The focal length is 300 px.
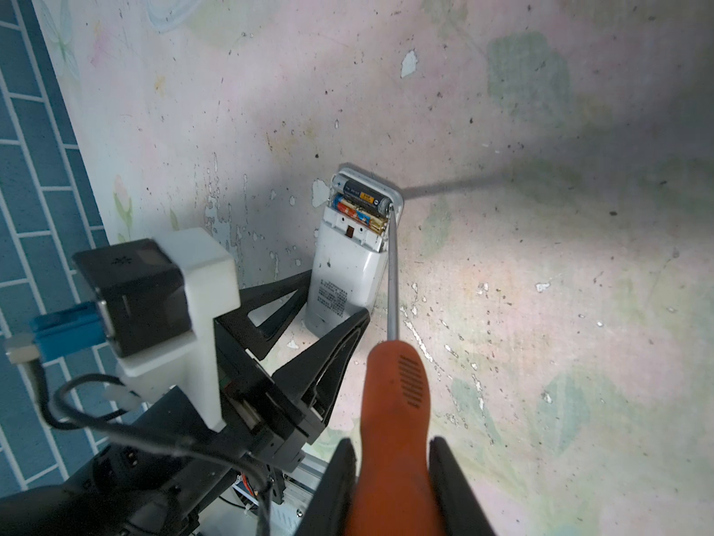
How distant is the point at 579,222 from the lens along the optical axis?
137 millimetres

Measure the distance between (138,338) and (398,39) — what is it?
0.616 feet

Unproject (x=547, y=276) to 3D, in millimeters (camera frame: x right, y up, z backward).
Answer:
(102, -4, -150)

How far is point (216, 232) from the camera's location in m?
0.338

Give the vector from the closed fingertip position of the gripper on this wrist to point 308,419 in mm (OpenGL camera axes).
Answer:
(-37, -29, -87)

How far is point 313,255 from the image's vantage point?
0.836ft

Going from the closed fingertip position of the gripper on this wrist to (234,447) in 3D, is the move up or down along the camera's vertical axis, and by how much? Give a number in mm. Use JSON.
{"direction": "down", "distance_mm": 38}

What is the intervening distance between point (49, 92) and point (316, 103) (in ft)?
1.881

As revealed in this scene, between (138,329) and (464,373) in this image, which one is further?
(464,373)

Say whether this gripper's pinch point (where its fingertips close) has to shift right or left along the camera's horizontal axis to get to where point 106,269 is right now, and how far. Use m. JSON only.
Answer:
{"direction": "left", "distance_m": 0.097}

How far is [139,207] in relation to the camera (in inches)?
17.34

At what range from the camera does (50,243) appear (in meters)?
0.540

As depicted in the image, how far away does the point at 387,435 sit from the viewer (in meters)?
0.073

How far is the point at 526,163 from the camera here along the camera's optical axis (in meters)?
0.147

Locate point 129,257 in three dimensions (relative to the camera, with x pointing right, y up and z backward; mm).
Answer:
(-84, 3, -123)

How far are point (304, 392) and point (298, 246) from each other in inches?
5.04

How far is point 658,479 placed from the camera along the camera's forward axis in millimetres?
136

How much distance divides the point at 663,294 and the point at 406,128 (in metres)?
0.153

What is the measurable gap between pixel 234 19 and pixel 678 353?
0.348 metres

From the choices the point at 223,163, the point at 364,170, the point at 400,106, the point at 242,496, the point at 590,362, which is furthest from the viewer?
the point at 242,496

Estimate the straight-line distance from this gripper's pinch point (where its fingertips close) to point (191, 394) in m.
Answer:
0.114

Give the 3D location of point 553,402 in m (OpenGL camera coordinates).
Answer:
(0.114, -0.073, -0.161)

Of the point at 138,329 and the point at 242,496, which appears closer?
the point at 138,329

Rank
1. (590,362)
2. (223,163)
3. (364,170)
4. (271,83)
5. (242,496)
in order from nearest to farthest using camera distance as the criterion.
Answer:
(590,362)
(364,170)
(271,83)
(223,163)
(242,496)

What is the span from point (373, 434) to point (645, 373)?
0.149 meters

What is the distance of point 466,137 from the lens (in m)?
0.162
